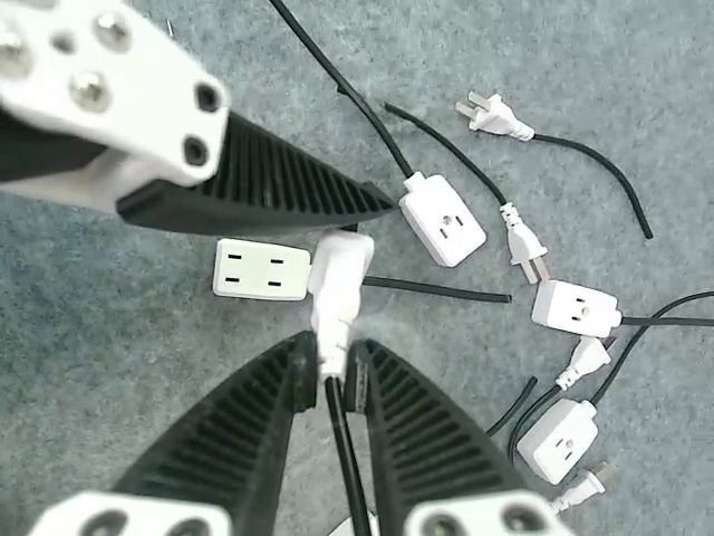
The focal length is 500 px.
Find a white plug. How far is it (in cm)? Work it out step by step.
Position in the image: (437, 214)
Opposite edges: (410, 176), (466, 255)
Size in pixels = sqrt((466 - 410)^2 + (255 - 176)^2) = 97 px
Real size: about 5.7 cm
Distance from the camera = focal length * real size / size in pixels = 500 * 5.7 / 97 = 29.4 cm
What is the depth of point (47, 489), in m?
0.262
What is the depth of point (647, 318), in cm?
34.6
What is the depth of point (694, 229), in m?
0.365
